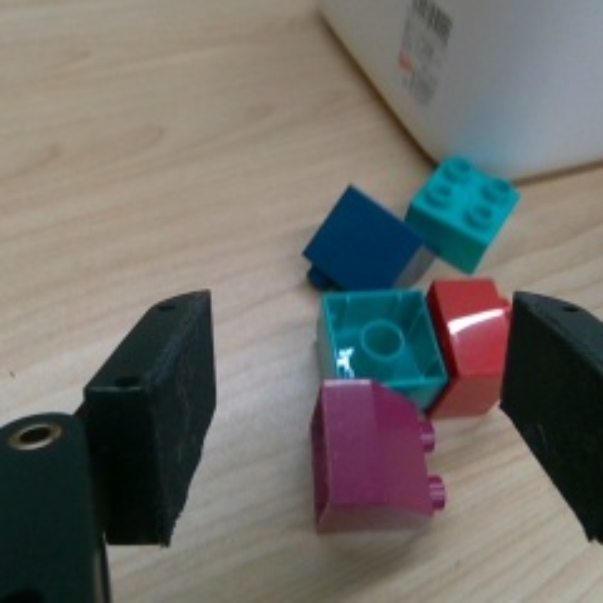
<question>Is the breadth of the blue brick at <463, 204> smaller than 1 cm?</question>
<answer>No.</answer>
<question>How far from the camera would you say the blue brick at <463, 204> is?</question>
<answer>Roughly 7.7 in.</answer>
